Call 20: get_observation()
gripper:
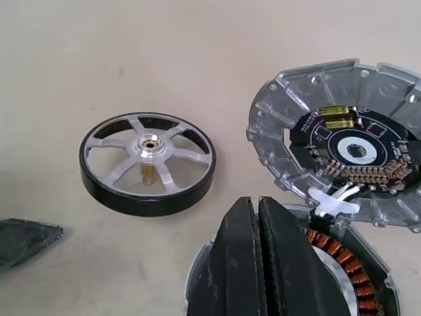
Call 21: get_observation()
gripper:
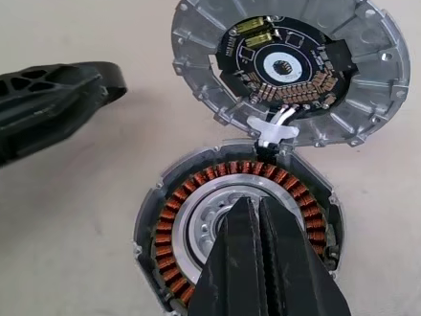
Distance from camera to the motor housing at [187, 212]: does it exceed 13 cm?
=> Yes
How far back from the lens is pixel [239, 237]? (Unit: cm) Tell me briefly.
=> It's about 7.6 cm away.
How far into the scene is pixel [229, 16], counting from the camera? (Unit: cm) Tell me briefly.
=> I'd say 13.3 cm.
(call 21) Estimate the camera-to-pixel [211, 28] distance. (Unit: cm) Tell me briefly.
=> 14.0 cm or so.
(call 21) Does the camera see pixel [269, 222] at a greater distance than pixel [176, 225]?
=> No
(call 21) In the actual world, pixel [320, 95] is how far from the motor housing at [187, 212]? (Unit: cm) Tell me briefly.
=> Looks like 7.5 cm.
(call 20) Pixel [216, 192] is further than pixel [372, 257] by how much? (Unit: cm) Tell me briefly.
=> It's 6.7 cm farther away.
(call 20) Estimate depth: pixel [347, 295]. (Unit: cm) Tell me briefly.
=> Roughly 15.9 cm.
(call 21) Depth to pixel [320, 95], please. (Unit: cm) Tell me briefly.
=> Roughly 15.0 cm.
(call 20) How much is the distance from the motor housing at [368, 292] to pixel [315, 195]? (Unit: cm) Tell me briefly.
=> ~4.7 cm
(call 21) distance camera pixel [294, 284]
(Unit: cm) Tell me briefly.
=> It's about 6.6 cm away.
